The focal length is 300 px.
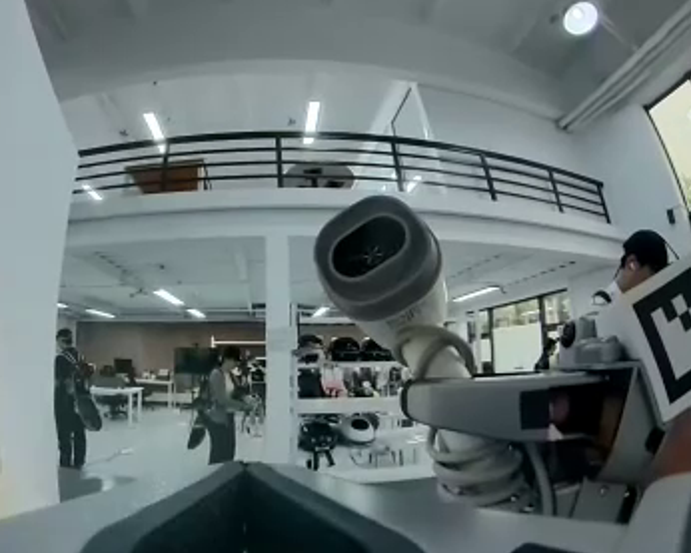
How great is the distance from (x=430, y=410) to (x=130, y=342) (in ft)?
21.988

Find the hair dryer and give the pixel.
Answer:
[382, 262]

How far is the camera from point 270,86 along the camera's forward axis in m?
4.723

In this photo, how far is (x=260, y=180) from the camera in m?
3.287

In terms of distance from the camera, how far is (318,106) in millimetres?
5223

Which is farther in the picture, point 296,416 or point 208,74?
point 208,74

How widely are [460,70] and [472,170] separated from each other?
1.617m

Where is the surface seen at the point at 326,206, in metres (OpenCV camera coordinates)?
(-0.171, -0.697, 3.046)

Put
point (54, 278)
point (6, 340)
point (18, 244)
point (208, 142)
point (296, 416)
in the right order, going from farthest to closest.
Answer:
point (208, 142)
point (296, 416)
point (54, 278)
point (18, 244)
point (6, 340)

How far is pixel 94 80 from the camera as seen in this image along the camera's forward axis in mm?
2882

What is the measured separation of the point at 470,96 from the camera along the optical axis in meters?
4.723

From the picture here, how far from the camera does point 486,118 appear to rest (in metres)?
4.761

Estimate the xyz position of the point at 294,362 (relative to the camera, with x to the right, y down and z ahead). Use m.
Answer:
(-0.432, 0.770, 2.620)

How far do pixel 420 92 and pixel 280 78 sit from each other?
7.235ft

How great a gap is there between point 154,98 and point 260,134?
288.7cm

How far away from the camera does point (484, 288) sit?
5762 millimetres

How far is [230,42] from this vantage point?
10.969 ft

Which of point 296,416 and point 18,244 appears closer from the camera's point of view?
point 18,244
